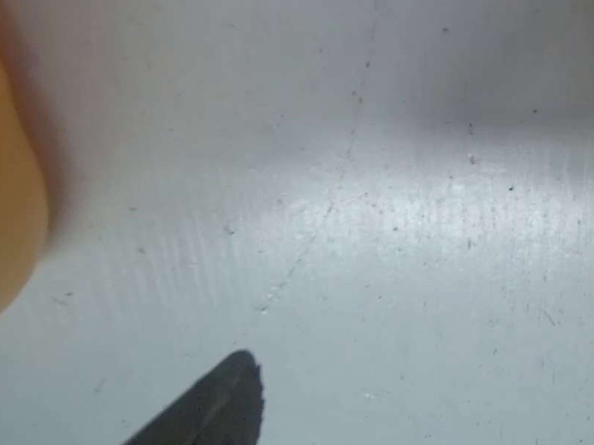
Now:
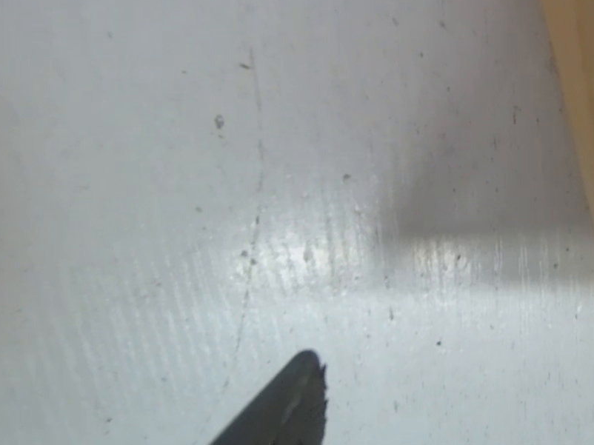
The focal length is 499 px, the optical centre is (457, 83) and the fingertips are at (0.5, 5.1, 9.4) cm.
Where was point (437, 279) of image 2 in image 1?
[513, 132]
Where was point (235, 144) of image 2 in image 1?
out of view
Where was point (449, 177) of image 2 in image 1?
[532, 36]
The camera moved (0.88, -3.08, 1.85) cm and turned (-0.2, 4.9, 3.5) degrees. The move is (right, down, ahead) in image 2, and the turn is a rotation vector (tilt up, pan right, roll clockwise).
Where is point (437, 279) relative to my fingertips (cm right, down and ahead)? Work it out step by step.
In image 1: (513, 132)
Lens distortion: small
Corrected for the turn = (513, 132) rotated by (0.2, -4.9, -3.5) degrees = (473, 128)
Disparity in y = 128 − 279 = -151 px
Pixels from centre = 128 − 83 = 45 px
Depth = (focal length × move down − pixels from centre × move ahead) ÷ disparity = (499 × (-3.08) − 45 × 1.85) ÷ (-151) = (-1536.92 − 83.25) ÷ (-151) = -1620.17 ÷ (-151) = 10.7 cm
Right of the camera ≈ -0.4 cm
Down from the camera ≈ 3.9 cm
From the fingertips = (right, down, depth) − fingertips = (-0.4, 3.9, 10.7) − (0.5, 5.1, 9.4) = (-0.9, -1.2, 1.3) cm
Would closing now pinch that exact spot? no
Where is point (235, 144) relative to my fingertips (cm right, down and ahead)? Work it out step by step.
In image 1: out of view, so can't triangulate
Estimated depth ≈ 10.4 cm
Right of the camera = (x − centre x) × depth ÷ focal length = (235 − 457) × 10.4 ÷ 499 = -4.6 cm
Down from the camera = (y − centre y) × depth ÷ focal length = (144 − 83) × 10.4 ÷ 499 = 1.3 cm
From the fingertips = (right, down, depth) − fingertips = (-4.6, 1.3, 10.4) − (0.5, 5.1, 9.4) = (-5.1, -3.8, 1.0) cm
Would closing now pinch that exact spot? no
